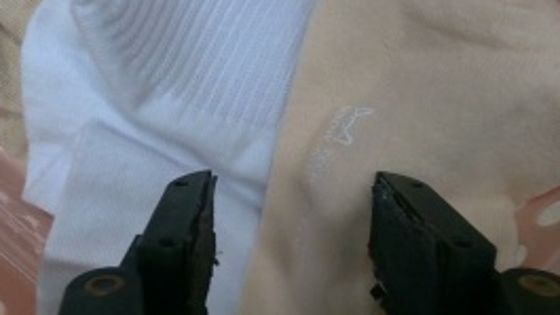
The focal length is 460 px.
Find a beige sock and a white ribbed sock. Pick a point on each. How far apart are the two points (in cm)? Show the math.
Beige sock: pixel (463, 91), depth ~ 10.2 cm
White ribbed sock: pixel (161, 56), depth ~ 11.6 cm
Offset across the image ~ 7.1 cm
Depth offset = 11.6 - 10.2 = 1.4 cm
Straight-line distance = sqrt(offset across the image**2 + depth offset**2) = sqrt(7.1**2 + 1.4**2) = 7.2 cm
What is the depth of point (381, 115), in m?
0.11
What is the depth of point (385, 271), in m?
0.09
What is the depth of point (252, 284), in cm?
12.7
